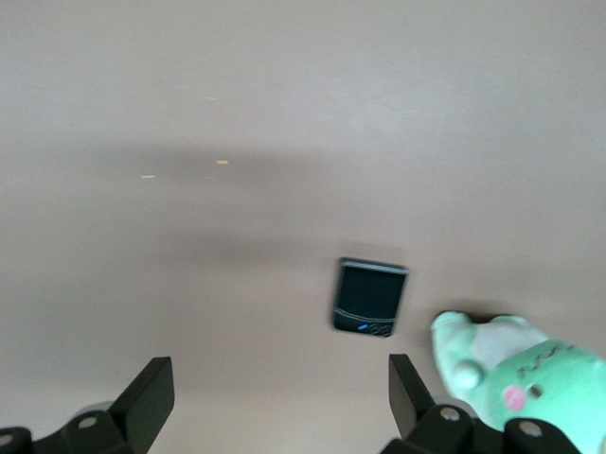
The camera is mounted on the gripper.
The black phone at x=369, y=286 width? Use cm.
7.0 cm

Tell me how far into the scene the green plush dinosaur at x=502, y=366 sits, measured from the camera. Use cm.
29.7 cm

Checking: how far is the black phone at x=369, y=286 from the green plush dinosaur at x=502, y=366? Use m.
0.146 m

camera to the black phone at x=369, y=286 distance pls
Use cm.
40.0 cm

